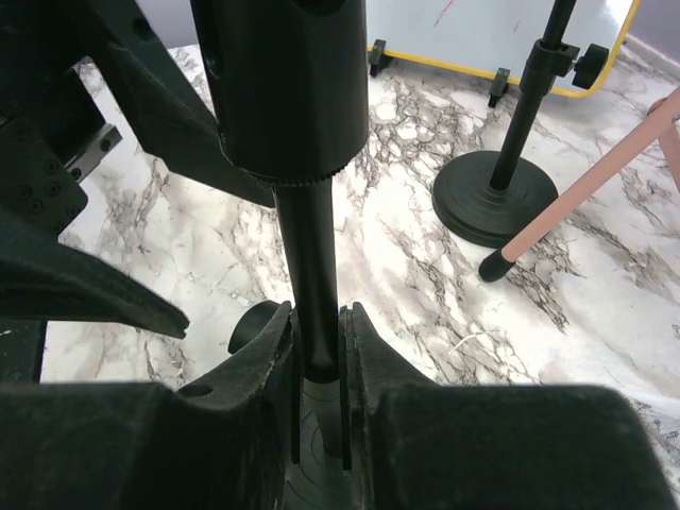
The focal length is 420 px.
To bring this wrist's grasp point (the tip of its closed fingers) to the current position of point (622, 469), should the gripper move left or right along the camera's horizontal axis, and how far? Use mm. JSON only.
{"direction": "right", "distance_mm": 27}

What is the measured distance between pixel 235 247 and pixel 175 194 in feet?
0.318

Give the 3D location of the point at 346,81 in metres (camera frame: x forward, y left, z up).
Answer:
(0.067, -0.001, 0.028)

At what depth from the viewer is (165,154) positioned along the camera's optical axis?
191 mm

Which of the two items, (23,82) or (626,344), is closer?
(23,82)

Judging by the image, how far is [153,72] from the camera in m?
0.155

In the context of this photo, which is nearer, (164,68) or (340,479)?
(164,68)

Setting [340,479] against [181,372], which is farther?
[181,372]

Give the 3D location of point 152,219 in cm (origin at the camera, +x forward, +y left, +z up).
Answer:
(38.9, 17.9, 3.6)

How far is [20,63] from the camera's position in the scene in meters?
0.145

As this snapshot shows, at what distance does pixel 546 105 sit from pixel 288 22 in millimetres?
499

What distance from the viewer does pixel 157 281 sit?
0.346 meters

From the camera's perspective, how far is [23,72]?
0.146 meters

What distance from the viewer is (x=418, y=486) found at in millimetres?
31

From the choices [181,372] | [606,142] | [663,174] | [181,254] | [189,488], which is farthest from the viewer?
[606,142]

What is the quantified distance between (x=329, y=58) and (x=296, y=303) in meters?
0.066

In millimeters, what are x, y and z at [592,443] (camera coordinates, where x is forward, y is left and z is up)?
(32, -19, -14)

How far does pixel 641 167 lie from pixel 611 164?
0.659 ft

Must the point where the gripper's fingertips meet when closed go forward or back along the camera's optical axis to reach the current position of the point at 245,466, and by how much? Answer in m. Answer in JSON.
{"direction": "back", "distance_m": 0.091}

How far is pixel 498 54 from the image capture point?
458mm

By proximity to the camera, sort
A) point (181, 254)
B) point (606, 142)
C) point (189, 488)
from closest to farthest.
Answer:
point (189, 488) → point (181, 254) → point (606, 142)

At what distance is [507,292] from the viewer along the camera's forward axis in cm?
32.8

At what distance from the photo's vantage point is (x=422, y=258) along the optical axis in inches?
13.80

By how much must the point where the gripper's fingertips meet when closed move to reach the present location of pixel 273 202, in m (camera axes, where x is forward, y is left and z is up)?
(0.035, 0.025, 0.044)

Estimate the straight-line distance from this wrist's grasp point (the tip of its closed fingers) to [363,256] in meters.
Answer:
0.207

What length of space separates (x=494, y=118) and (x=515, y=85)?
0.070 m

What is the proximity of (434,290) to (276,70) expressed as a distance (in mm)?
287
